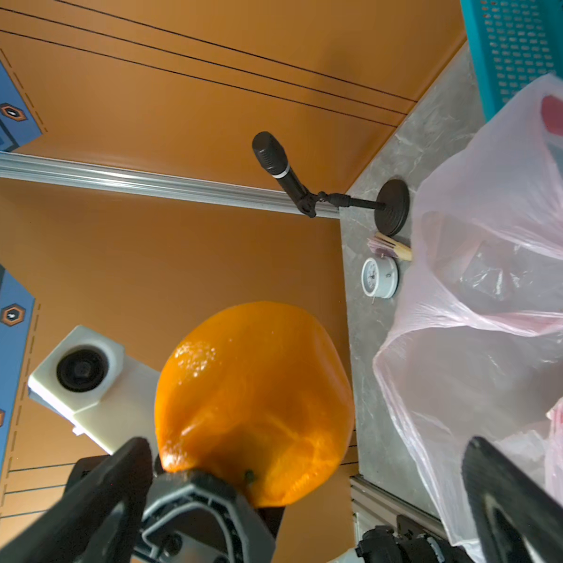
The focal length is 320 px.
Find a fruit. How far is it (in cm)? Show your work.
Pixel: (255, 397)
Edges: (166, 362), (349, 437)
Apparent size = √((349 - 166)² + (437 - 362)²) = 198 px
Physical size ≈ 7.2 cm
Depth = focal length × physical size / apparent size = 320 × 7.2 / 198 = 11.6 cm
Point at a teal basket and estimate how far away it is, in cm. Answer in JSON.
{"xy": [524, 40], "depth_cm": 37.5}
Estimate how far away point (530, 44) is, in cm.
37.5
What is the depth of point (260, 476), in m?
0.119
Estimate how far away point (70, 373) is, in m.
0.158
